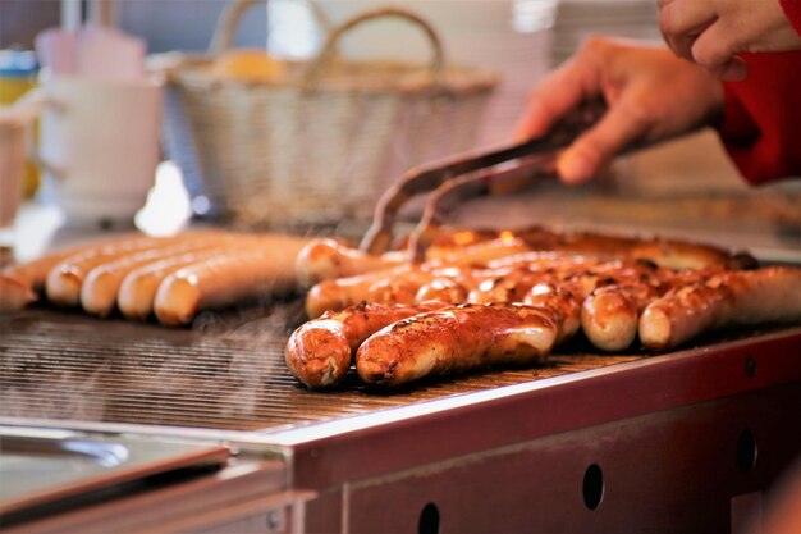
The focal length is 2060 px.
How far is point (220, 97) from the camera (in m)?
1.680
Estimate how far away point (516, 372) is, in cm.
113.8
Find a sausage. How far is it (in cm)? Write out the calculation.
Location: (456, 342)
Edge pixels: (356, 360), (558, 324)
Size in pixels = √((558 − 356)² + (360 − 324)²) = 205 px
True size ≈ 11.1 cm
Depth = focal length × true size ÷ size in pixels = 2060 × 11.1 ÷ 205 = 111.5 cm
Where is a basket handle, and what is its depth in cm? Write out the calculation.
Location: (372, 16)
Edge pixels: (311, 62), (438, 36)
Size in pixels = √((438 − 311)² + (62 − 36)²) = 130 px
True size ≈ 10.4 cm
Depth = focal length × true size ÷ size in pixels = 2060 × 10.4 ÷ 130 = 164.8 cm
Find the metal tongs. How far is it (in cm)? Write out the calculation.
Location: (470, 181)
Edge pixels: (360, 247), (603, 112)
Size in pixels = √((603 − 360)² + (247 − 112)²) = 278 px
True size ≈ 19.5 cm
Depth = focal length × true size ÷ size in pixels = 2060 × 19.5 ÷ 278 = 144.5 cm
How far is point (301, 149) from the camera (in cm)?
167.8
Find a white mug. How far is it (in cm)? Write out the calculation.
Location: (99, 146)
Edge pixels: (91, 223), (104, 80)
Size in pixels = √((104 − 91)² + (223 − 80)²) = 144 px
True size ≈ 11.7 cm
Depth = focal length × true size ÷ size in pixels = 2060 × 11.7 ÷ 144 = 167.4 cm
